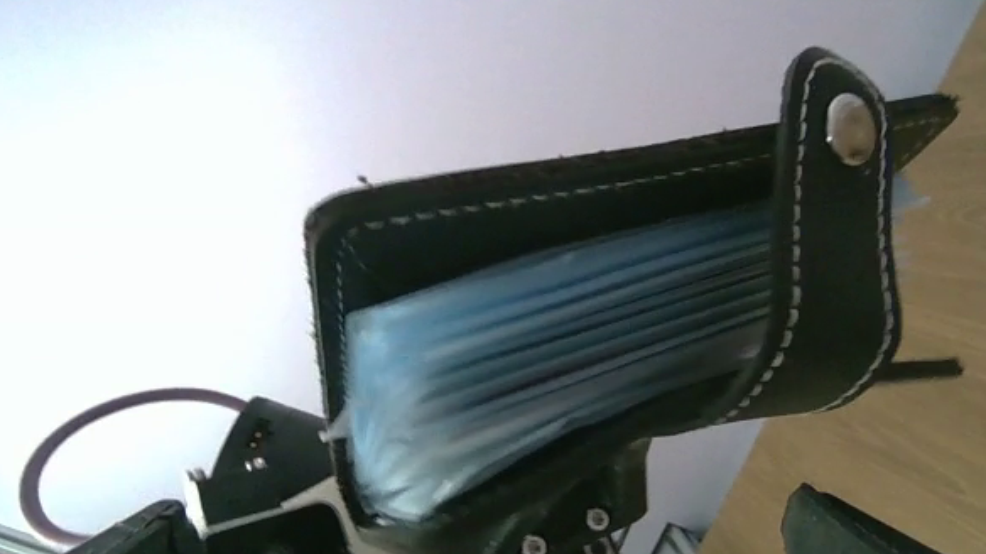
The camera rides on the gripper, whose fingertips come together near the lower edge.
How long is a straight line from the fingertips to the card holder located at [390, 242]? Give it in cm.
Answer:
4.6 cm
